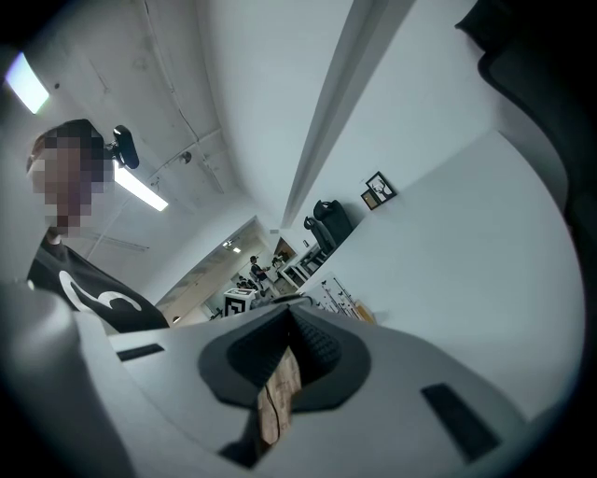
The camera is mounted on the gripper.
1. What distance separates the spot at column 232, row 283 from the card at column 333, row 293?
Straight line: 424.0 cm.
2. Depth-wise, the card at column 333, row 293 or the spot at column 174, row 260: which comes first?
Pretty sure it's the card at column 333, row 293.
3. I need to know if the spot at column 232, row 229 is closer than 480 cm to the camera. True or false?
True.
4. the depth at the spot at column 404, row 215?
Its depth is about 48.8 cm.
